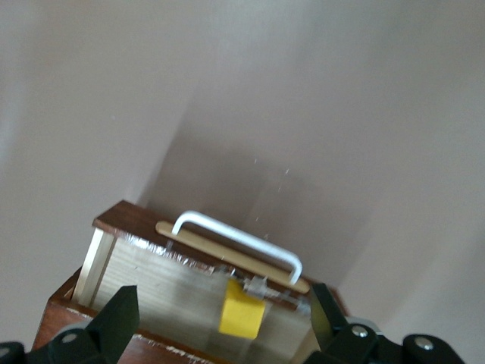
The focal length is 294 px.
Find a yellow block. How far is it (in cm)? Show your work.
Location: (242, 311)
Edges: (223, 305), (263, 313)
Span in pixels = sqrt((263 - 223)**2 + (313 - 305)**2) = 41 px
Actual span ~ 4.9 cm
Distance from the camera = focal length * actual span / span in pixels = 294 * 4.9 / 41 = 35.1 cm
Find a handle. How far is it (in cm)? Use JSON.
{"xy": [239, 239], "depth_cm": 35.5}
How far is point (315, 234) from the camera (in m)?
0.514
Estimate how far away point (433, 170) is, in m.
0.478
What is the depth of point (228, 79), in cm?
44.7
